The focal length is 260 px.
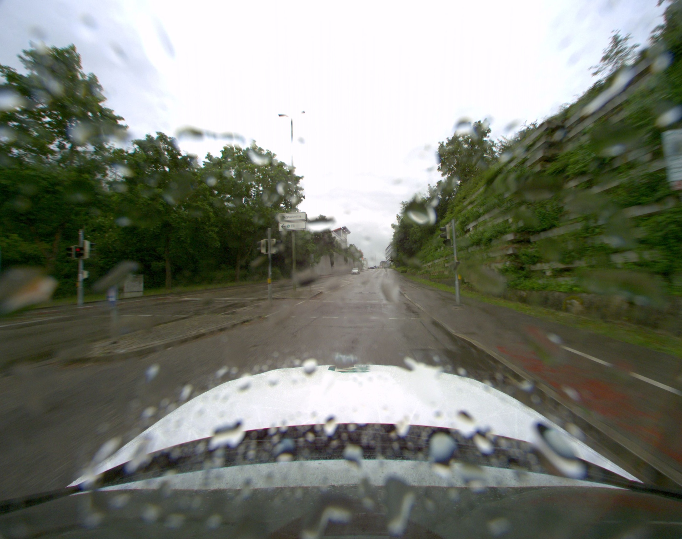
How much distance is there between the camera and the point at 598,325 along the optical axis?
566 centimetres

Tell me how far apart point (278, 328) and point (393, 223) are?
133 ft

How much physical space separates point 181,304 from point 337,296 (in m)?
7.60

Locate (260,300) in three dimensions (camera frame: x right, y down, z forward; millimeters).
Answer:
(-4312, 1627, 12914)

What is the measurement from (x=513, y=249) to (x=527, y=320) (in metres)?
5.04

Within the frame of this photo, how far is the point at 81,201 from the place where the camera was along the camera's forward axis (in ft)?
45.2

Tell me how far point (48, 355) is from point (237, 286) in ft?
63.3

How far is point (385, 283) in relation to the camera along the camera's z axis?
24668 millimetres

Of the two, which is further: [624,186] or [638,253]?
[624,186]

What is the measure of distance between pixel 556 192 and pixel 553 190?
115 mm

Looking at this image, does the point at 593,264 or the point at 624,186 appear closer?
the point at 624,186

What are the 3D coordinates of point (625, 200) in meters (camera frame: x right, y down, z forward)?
(7.35, -1.75, 6.71)

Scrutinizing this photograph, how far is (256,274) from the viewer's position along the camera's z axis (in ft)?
104

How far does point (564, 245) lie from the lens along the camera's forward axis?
27.3 feet

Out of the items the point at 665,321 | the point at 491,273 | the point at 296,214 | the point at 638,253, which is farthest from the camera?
the point at 296,214

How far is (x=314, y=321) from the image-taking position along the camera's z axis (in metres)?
7.44

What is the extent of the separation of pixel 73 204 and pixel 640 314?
2426 cm

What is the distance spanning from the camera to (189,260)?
24126mm

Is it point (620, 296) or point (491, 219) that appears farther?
point (491, 219)

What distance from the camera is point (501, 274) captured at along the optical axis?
1099 cm

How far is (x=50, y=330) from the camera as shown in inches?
273

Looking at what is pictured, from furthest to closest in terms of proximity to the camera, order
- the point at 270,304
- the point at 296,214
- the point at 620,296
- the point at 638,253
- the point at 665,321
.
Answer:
the point at 296,214
the point at 270,304
the point at 638,253
the point at 620,296
the point at 665,321

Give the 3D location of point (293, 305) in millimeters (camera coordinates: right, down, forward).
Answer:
(-2210, 1560, 10795)
